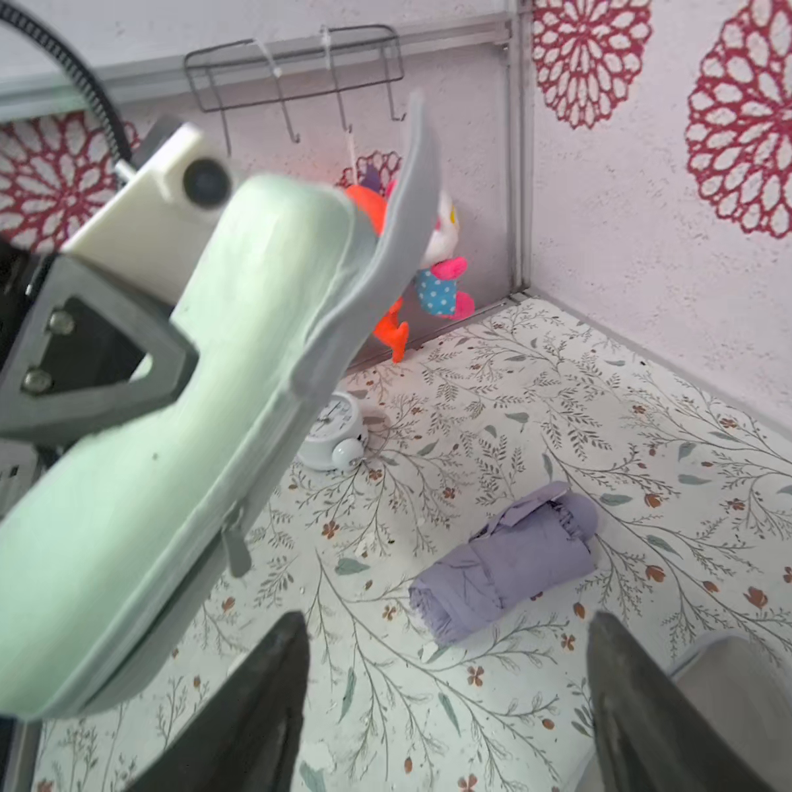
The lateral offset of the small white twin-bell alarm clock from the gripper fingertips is 5.2 inches to the left.
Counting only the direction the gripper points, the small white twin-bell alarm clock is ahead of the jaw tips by 13.8 inches.
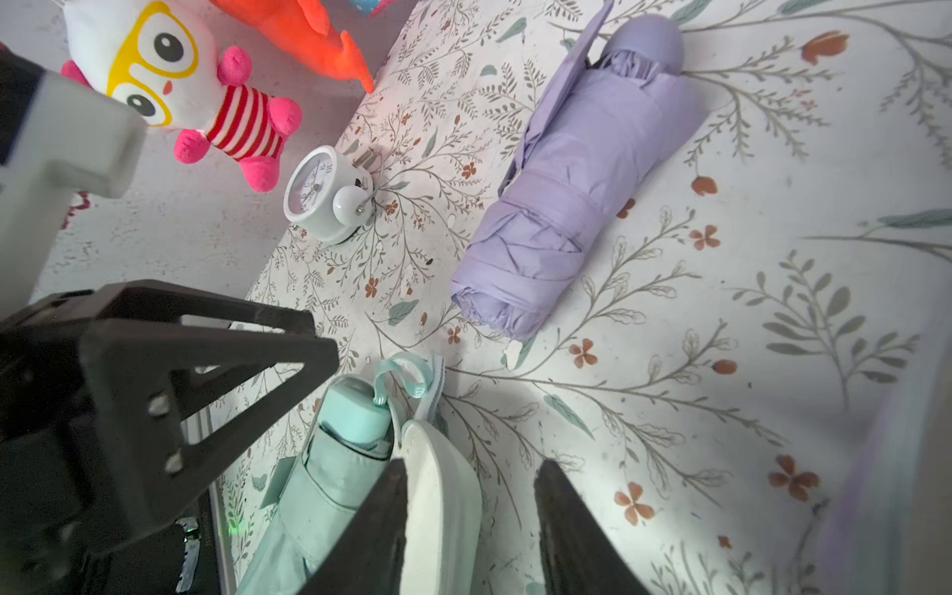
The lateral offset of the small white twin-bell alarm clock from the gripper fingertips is 5.3 inches to the left.
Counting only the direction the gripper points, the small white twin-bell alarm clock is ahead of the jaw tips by 9.9 inches.
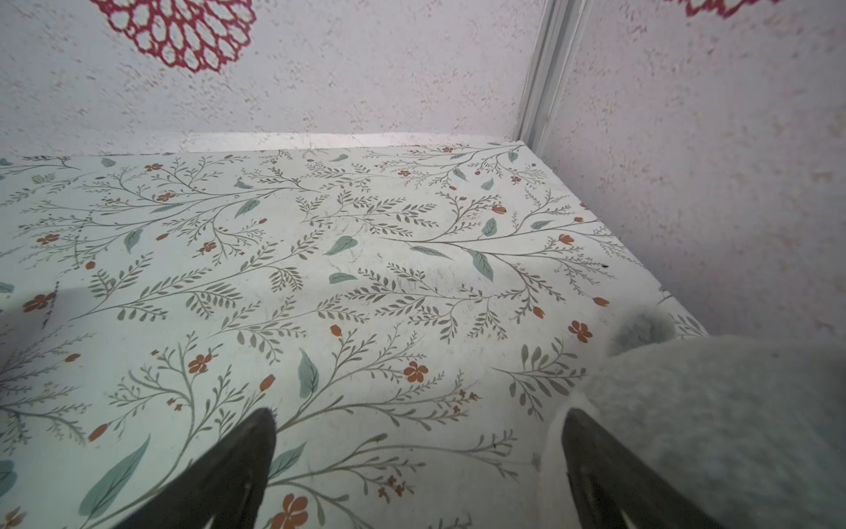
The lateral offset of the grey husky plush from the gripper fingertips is 3.4 inches to the right.
